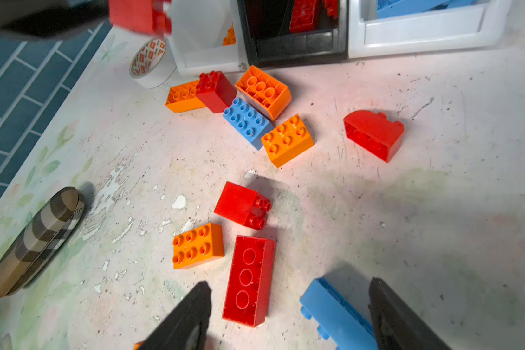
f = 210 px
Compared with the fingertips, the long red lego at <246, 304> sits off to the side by 0.03 metres to the left.
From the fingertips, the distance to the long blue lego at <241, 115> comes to 0.20 metres.
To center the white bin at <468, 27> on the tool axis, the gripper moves 0.16 metres to the right and 0.11 metres up.
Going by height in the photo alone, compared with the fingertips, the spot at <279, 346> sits lower.
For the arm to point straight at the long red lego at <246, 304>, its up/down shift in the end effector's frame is 0.09 metres down.
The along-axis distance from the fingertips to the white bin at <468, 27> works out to 0.15 metres.
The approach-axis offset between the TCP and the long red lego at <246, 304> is 0.05 metres.
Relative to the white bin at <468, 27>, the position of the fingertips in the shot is lower.
